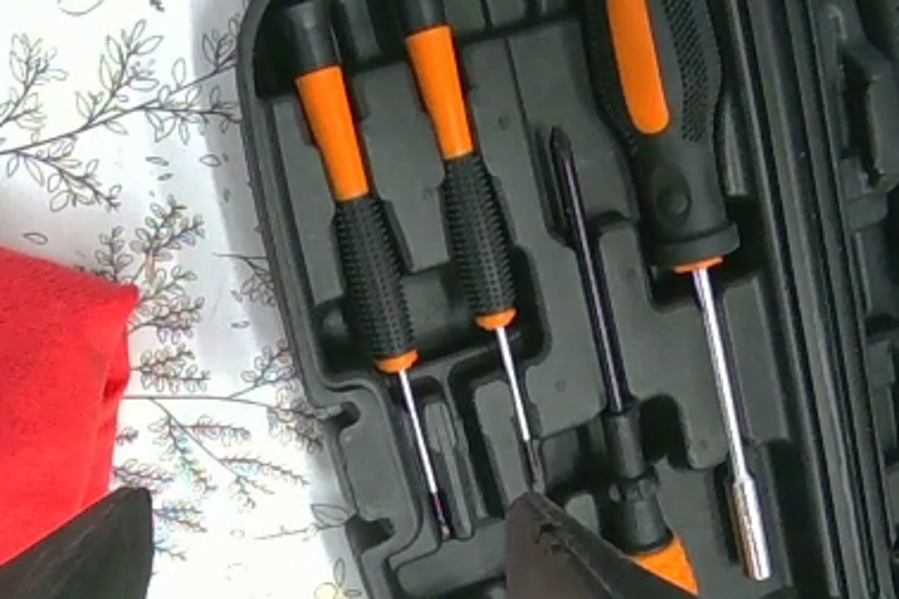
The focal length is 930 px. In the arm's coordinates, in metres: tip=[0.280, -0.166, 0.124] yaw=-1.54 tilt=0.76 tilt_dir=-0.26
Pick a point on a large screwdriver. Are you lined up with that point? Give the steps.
Large screwdriver: at (367, 243)
Spot straight below the gripper: (225, 400)
Error right in the image ≈ 0.032 m
Error up in the image ≈ 0.043 m
Image right, in the arm's axes = (cos(yaw), sin(yaw)) = (cos(-1.54), sin(-1.54)) = (0.031, -1.000)
Image up, in the arm's axes = (-sin(yaw), cos(yaw)) = (1.000, 0.031)
Move = error right × image right + error up × image up = 0.032 × (0.031, -1.000) + 0.043 × (1.000, 0.031) = (0.044, -0.031) m
Target = tip + move = (0.280, -0.166) + (0.044, -0.031) = (0.324, -0.197) m
Distance to move = √(0.044² + (-0.031)²) = 0.054 m
Lined up (within 0.02 m)? 0.054 ≥ 0.02, so no
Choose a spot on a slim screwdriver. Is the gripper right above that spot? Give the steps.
Slim screwdriver: at (472, 212)
Spot straight below the gripper: (225, 400)
Error right in the image ≈ 0.061 m
Error up in the image ≈ 0.051 m
Image right, in the arm's axes = (cos(yaw), sin(yaw)) = (cos(-1.54), sin(-1.54)) = (0.031, -1.000)
Image up, in the arm's axes = (-sin(yaw), cos(yaw)) = (1.000, 0.031)
Move = error right × image right + error up × image up = 0.061 × (0.031, -1.000) + 0.051 × (1.000, 0.031) = (0.053, -0.059) m
Target = tip + move = (0.280, -0.166) + (0.053, -0.059) = (0.333, -0.225) m
Distance to move = √(0.053² + (-0.059)²) = 0.079 m
Lined up (within 0.02 m)? 0.079 ≥ 0.02, so no
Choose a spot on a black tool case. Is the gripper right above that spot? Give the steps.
Black tool case: at (852, 402)
Spot straight below the gripper: (225, 400)
Error right in the image ≈ 0.181 m
Error up in the image ≈ -0.003 m
Image right, in the arm's axes = (cos(yaw), sin(yaw)) = (cos(-1.54), sin(-1.54)) = (0.031, -1.000)
Image up, in the arm's axes = (-sin(yaw), cos(yaw)) = (1.000, 0.031)
Move = error right × image right + error up × image up = 0.181 × (0.031, -1.000) + (-0.003) × (1.000, 0.031) = (0.003, -0.181) m
Target = tip + move = (0.280, -0.166) + (0.003, -0.181) = (0.283, -0.347) m
Distance to move = √(0.003² + (-0.181)²) = 0.181 m
Lined up (within 0.02 m)? 0.181 ≥ 0.02, so no
